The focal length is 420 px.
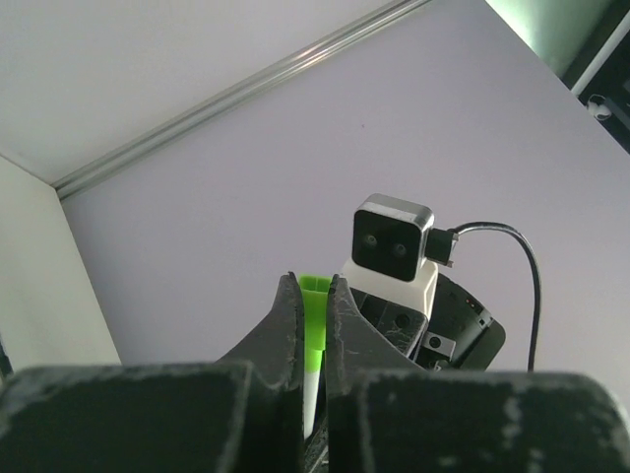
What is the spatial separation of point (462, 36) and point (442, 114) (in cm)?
19.5

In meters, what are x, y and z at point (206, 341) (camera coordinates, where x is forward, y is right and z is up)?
(0.719, -0.184, -0.178)

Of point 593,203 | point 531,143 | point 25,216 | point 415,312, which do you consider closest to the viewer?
point 415,312

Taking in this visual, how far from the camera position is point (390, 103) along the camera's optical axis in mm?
836

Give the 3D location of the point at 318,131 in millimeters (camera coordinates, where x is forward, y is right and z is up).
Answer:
(832, 7, 206)

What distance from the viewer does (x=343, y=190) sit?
78.7 centimetres

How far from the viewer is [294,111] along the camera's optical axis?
851 mm

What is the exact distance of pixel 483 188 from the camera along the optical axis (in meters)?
0.759

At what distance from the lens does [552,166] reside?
29.84 inches

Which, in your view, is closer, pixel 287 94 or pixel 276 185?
pixel 276 185

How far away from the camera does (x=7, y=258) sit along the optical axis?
522mm

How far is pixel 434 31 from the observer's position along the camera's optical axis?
882 mm

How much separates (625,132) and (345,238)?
2160 millimetres

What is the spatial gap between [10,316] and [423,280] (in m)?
0.470

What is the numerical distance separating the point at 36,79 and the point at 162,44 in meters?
0.181

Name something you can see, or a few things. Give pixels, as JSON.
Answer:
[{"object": "barrel", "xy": [310, 394]}]

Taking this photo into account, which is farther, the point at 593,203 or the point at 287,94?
the point at 287,94

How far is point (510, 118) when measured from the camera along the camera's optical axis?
31.40 inches
